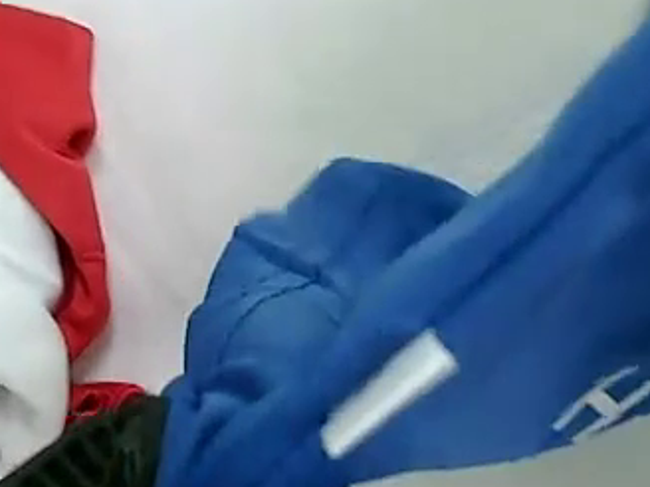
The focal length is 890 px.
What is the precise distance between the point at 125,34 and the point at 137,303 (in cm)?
10.8

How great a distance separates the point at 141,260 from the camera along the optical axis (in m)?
0.343

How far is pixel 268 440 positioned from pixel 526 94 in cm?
22.5

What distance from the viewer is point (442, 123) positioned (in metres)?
0.317

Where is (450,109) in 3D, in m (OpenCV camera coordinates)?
(0.043, -0.046, 0.317)

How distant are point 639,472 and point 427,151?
4.86 inches

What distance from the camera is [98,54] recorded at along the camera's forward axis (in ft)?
1.181

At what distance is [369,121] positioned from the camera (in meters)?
0.324

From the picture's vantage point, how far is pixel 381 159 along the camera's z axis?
1.053 feet

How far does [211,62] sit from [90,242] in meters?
0.084

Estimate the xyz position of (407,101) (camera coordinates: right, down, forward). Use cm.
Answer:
(2.8, -4.9, 32.1)

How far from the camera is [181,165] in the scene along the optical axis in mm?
343

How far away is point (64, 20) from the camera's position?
0.355 metres

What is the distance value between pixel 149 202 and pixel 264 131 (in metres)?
0.053

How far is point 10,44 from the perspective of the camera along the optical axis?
347 millimetres

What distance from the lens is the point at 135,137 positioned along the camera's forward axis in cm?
35.0

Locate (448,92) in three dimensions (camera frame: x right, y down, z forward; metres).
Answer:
(0.042, -0.052, 0.318)
